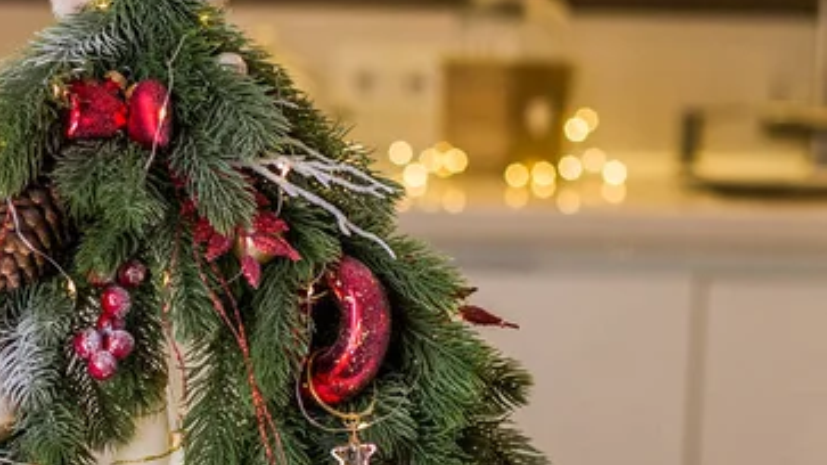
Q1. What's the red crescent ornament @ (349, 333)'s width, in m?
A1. about 0.034 meters

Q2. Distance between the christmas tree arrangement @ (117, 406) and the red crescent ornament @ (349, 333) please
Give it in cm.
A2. about 12.2 centimeters

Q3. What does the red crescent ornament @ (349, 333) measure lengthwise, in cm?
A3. about 6.8 centimeters

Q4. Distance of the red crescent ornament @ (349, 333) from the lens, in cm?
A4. about 161.3 centimeters

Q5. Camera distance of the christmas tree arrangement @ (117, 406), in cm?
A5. about 165.4 centimeters

